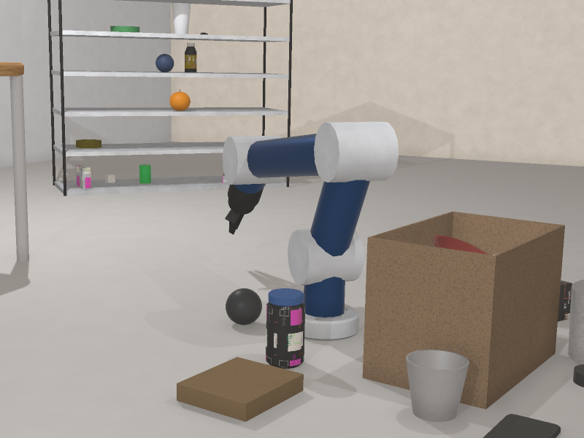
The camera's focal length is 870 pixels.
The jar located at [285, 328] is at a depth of 1.35 m.
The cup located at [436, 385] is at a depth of 1.15 m.
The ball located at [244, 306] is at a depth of 1.55 m.
